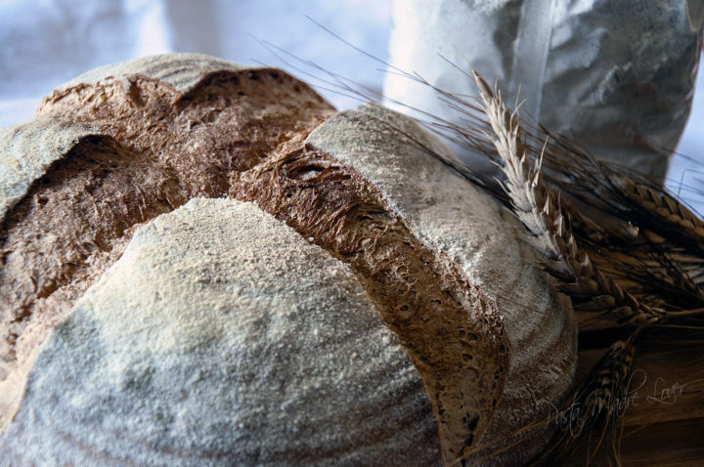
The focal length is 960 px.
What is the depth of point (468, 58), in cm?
45.4
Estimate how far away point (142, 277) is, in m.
0.31
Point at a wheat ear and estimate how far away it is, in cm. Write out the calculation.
Position in the image: (554, 223)
Edge pixels: (474, 72), (621, 322)
Span in the image = sqrt((621 - 474)^2 + (322 - 72)^2) = 290 px
True span ≈ 10.5 cm
Depth = focal length * true span / span in the image = 960 * 10.5 / 290 = 34.8 cm
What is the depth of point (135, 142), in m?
0.38
